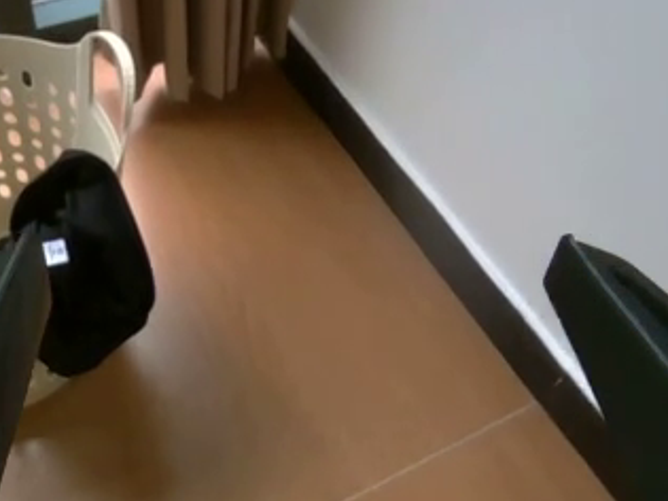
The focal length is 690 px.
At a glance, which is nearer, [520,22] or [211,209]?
[520,22]

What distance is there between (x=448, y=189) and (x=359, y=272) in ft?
0.546

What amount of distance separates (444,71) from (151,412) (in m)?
0.535

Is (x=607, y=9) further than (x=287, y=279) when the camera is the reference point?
No

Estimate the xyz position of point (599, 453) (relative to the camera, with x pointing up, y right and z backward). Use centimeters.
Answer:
(-24.6, 31.8, -86.6)

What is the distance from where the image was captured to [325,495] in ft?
2.643

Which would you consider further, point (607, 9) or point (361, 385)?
point (361, 385)

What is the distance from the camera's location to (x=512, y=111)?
76.7cm

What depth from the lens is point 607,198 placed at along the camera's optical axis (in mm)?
708

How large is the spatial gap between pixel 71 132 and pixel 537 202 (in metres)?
0.561

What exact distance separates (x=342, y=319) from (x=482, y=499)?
283 millimetres

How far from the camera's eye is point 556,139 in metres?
0.730

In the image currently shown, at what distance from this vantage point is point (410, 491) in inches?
32.61

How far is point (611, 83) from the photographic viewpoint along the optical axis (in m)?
0.662

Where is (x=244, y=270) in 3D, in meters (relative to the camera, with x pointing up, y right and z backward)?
(-0.027, -0.124, -0.947)

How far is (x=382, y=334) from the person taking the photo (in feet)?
3.073

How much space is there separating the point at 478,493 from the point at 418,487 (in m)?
0.071

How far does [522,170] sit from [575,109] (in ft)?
0.330

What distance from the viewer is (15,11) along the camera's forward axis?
103.2cm

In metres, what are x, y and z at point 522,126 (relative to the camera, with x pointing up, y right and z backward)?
(0.129, 0.194, -0.763)

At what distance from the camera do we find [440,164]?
91.0 centimetres
